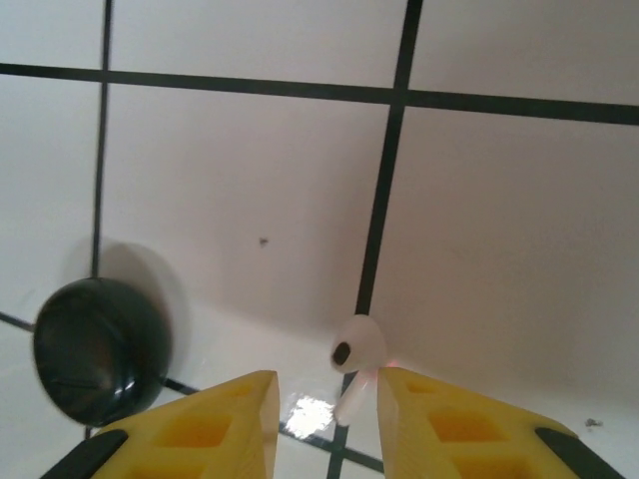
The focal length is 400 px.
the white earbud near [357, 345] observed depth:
0.10 metres
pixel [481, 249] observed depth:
0.10 metres
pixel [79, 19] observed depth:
0.13 metres
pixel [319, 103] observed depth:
0.11 metres
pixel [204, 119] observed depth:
0.12 metres
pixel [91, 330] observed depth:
0.12 metres
